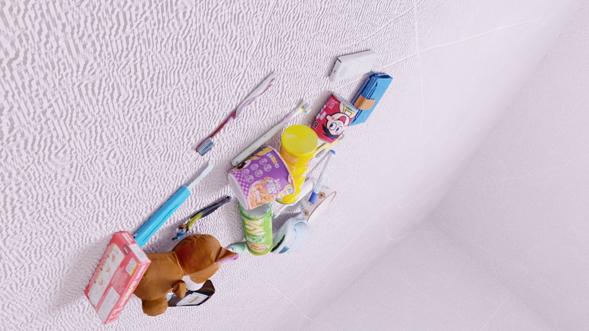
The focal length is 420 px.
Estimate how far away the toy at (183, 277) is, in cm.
81.5
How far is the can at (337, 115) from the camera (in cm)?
89.5
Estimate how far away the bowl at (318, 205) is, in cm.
115.1
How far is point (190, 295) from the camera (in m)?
0.924
